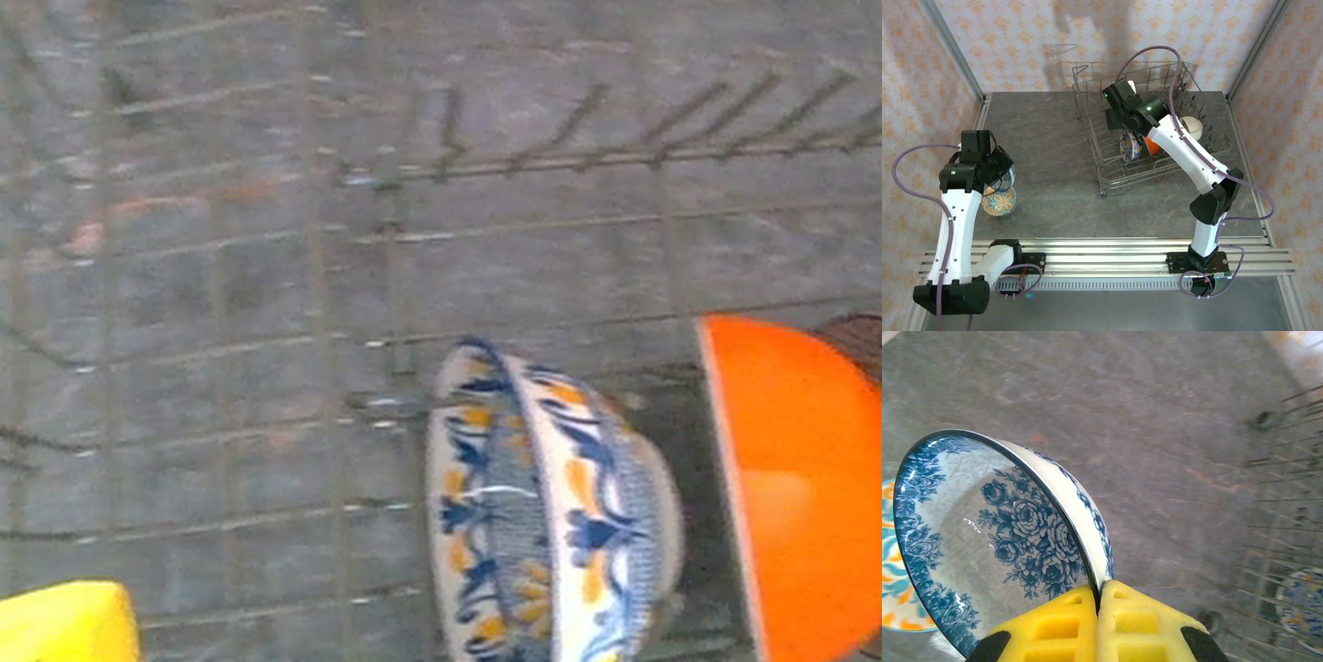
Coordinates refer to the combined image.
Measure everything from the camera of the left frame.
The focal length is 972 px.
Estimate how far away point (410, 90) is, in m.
0.424
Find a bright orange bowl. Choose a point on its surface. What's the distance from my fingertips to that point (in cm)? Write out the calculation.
Where the fingertips would meet: at (517, 629), depth ≈ 9.3 cm
Bright orange bowl: at (813, 496), depth ≈ 26.1 cm
Forward = object depth - fingertip depth = 26.1 - 9.3 = 16.8 cm
Right of the fingertips ≈ 8.1 cm
Down from the fingertips ≈ 2.8 cm
Total distance = √(forward² + right² + down²) = √(16.8² + 8.1² + 2.8²) = 18.9 cm
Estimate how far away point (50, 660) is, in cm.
7.7
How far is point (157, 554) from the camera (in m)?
0.355
